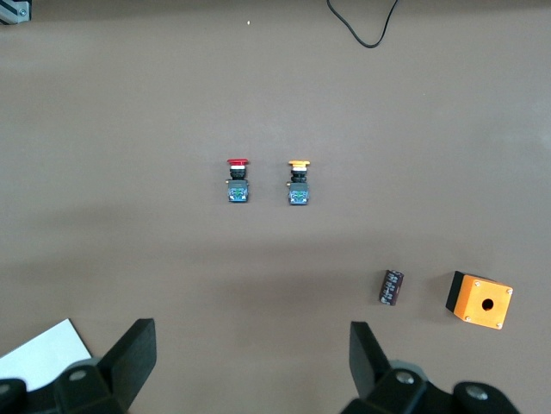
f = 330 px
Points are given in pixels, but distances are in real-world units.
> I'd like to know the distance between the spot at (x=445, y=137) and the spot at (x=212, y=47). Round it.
47 cm.
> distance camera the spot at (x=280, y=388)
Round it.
66 cm.
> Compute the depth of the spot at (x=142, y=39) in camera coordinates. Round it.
61 cm.
